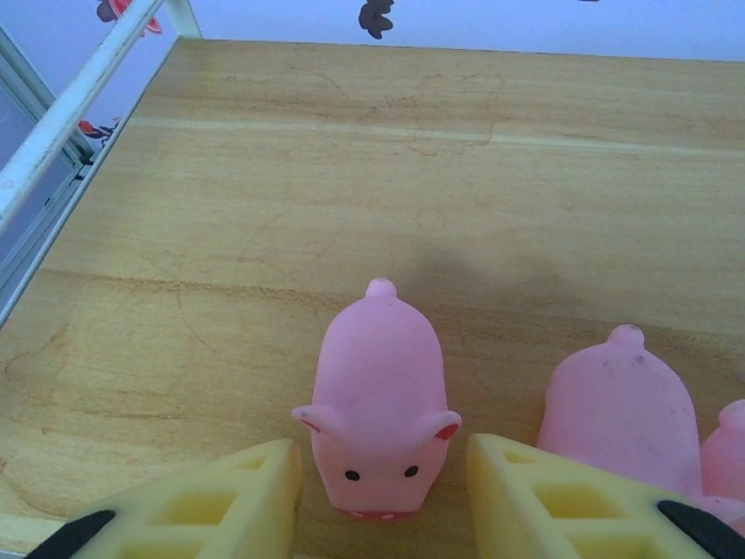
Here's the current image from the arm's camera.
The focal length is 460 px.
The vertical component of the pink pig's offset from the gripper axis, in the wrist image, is 1.4 cm up.
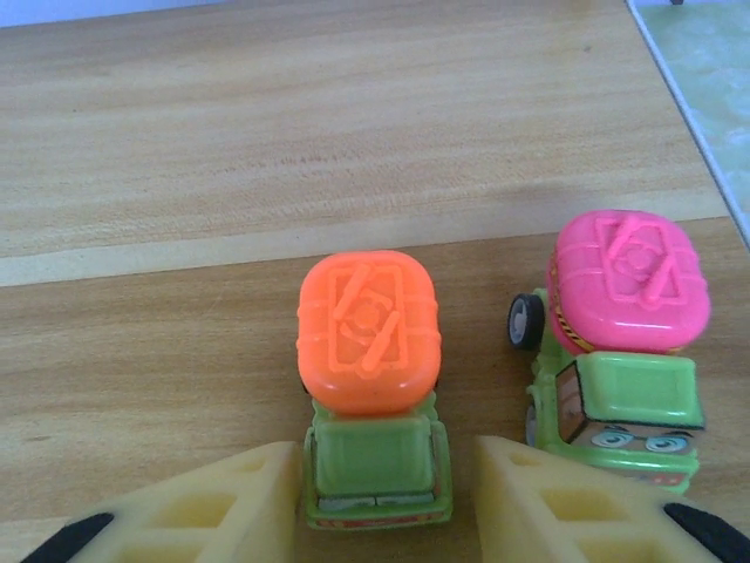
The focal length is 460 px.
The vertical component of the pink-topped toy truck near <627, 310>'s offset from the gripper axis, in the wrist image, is 3.5 cm up.
